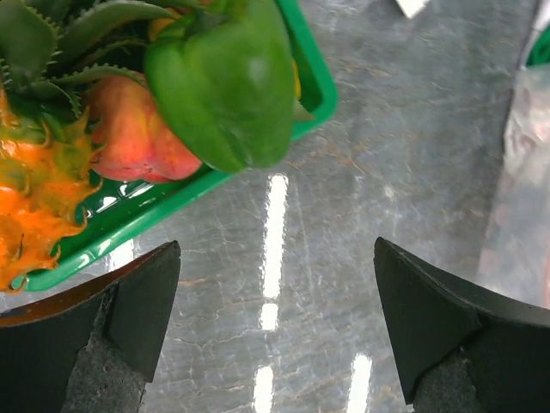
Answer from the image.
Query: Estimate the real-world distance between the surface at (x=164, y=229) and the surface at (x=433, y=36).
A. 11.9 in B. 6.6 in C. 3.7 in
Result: A. 11.9 in
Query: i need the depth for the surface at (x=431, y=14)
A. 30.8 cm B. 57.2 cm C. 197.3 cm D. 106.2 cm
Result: A. 30.8 cm
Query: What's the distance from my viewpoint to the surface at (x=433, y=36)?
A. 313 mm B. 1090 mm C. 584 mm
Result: A. 313 mm
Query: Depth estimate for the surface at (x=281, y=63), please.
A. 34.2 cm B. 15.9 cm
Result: B. 15.9 cm
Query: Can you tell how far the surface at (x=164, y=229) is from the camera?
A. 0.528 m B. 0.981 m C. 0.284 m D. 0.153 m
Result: C. 0.284 m
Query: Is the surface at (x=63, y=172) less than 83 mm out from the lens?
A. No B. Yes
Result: A. No
